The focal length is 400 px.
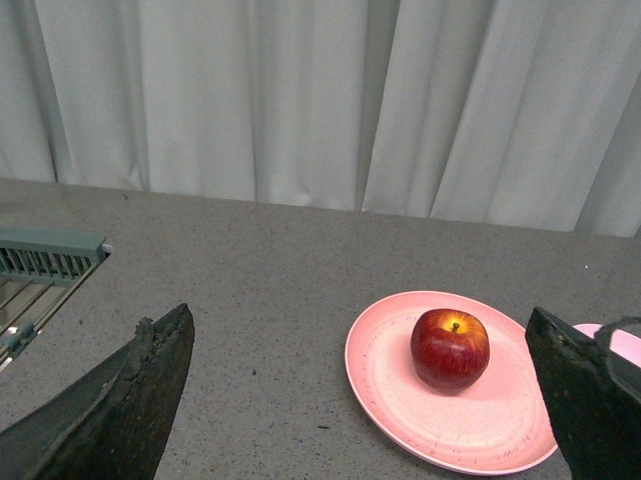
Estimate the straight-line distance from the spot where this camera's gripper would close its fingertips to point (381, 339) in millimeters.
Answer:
384

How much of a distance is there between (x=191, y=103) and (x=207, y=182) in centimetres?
14.5

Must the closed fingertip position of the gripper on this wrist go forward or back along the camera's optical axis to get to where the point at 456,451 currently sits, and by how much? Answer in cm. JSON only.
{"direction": "forward", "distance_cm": 25.8}

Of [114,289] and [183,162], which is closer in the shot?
[114,289]

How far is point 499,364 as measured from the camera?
0.447 meters

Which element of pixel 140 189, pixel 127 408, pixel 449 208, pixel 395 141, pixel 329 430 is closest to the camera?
pixel 127 408

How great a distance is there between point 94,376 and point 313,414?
347mm

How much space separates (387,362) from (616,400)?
386mm

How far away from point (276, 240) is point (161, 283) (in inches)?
7.44

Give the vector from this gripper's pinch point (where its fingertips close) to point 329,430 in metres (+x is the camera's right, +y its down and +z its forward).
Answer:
(-0.002, 0.155, 0.273)

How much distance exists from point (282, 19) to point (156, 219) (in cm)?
38.0

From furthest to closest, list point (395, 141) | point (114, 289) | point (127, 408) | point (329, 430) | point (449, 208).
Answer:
point (449, 208) → point (395, 141) → point (114, 289) → point (329, 430) → point (127, 408)

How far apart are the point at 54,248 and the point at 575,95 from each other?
822 mm

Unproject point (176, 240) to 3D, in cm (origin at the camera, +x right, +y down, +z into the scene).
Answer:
(-22.7, -0.9, 63.3)

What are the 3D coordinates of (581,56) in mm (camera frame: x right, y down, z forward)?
(382, -277, 578)

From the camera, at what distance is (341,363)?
444mm

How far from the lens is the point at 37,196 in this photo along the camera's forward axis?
2.387 ft

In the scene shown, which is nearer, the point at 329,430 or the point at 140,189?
the point at 329,430

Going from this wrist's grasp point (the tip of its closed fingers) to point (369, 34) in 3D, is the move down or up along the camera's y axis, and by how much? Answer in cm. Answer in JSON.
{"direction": "up", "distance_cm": 33.7}

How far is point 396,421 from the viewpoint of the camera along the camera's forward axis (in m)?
0.382

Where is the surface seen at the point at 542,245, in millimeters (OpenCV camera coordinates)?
(385, -1, 688)

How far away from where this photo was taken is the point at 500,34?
1.842 feet

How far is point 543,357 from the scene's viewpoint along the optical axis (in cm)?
9.2

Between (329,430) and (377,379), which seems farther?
(377,379)

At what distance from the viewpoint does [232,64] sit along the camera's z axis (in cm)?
62.6

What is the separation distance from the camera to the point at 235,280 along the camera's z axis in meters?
0.559

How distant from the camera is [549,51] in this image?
58.1cm
